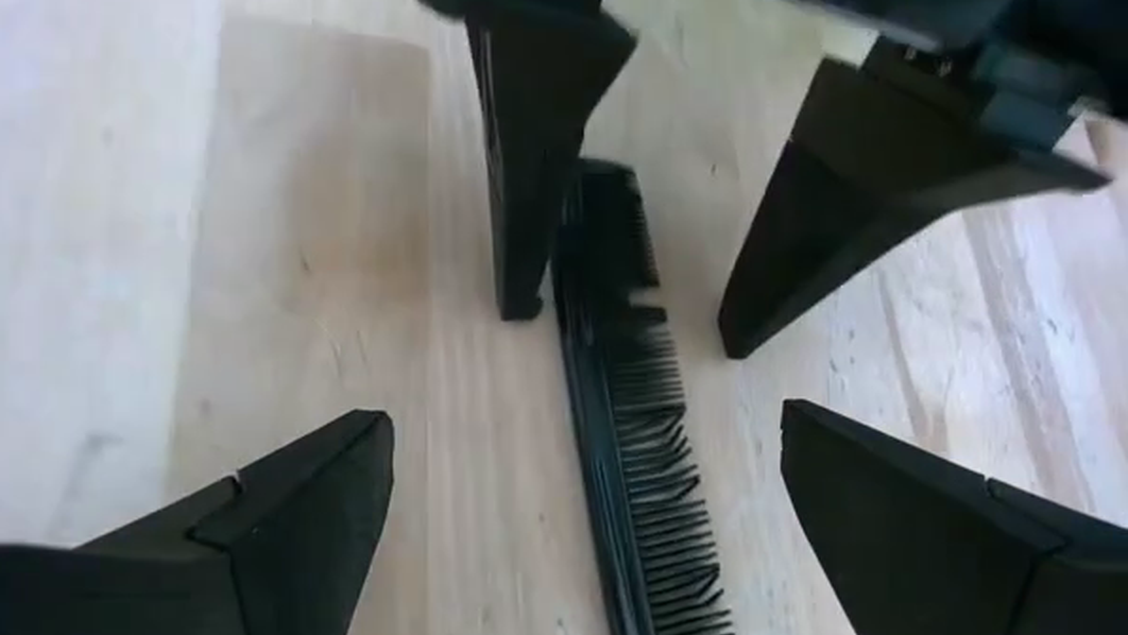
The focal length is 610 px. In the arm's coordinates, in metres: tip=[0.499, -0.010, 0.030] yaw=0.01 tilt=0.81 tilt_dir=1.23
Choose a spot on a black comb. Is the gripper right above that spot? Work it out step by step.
Black comb: at (622, 443)
Going straight down, the gripper lands at: (523, 453)
Gap right in the image: about 0.024 m
Gap up in the image: about 0.004 m
Image right, in the arm's axes = (cos(yaw), sin(yaw)) = (cos(0.01), sin(0.01)) = (1.000, 0.010)
Image up, in the arm's axes = (-sin(yaw), cos(yaw)) = (-0.010, 1.000)
Move = gap right * image right + gap up * image up = 0.024 * (1.000, 0.010) + 0.004 * (-0.010, 1.000) = (0.024, 0.004) m
Goal = tip + move = (0.499, -0.010) + (0.024, 0.004) = (0.523, -0.006) m
Distance to move = sqrt(0.024^2 + 0.004^2) = 0.024 m
Lined up (within 0.02 m)? 0.024 >= 0.02, so no
